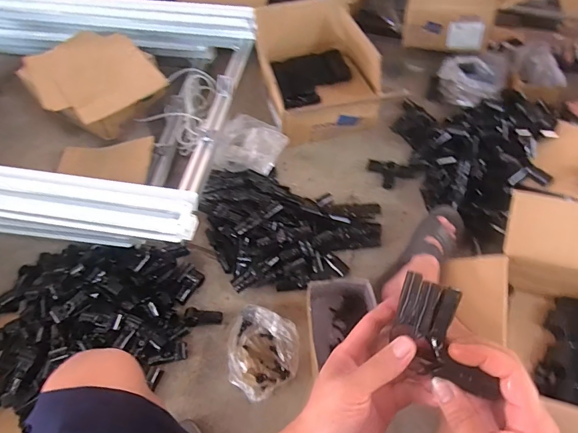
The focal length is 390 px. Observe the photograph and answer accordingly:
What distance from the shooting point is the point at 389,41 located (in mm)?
1474

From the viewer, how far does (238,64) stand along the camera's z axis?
119.3 cm

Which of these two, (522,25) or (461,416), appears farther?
(522,25)

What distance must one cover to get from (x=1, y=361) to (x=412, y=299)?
0.870 m

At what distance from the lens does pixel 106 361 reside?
43.2 cm

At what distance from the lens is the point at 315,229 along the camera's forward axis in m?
0.934

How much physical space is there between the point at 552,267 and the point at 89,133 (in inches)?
49.66

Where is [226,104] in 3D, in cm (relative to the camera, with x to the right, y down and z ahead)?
(-17.7, -31.6, 109.8)

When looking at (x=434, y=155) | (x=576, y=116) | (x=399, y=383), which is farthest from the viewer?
(x=576, y=116)

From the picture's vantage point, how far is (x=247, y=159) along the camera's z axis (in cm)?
104.5

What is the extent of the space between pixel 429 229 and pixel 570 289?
0.310m

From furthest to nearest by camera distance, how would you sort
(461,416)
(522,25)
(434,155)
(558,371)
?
(522,25) > (434,155) > (558,371) > (461,416)

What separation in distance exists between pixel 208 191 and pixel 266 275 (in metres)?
0.293

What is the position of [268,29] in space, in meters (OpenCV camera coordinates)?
(-0.066, -0.596, 1.238)

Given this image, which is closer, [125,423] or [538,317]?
[125,423]

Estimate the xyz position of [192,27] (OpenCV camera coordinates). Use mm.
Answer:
(-373, -731, 1505)

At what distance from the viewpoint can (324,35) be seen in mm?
1289

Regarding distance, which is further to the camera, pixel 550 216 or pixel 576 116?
pixel 576 116

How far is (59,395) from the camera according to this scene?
0.389m

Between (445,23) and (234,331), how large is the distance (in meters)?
1.214

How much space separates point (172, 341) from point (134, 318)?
0.312 ft

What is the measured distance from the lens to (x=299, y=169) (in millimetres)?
1156

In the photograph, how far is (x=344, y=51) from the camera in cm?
131.5
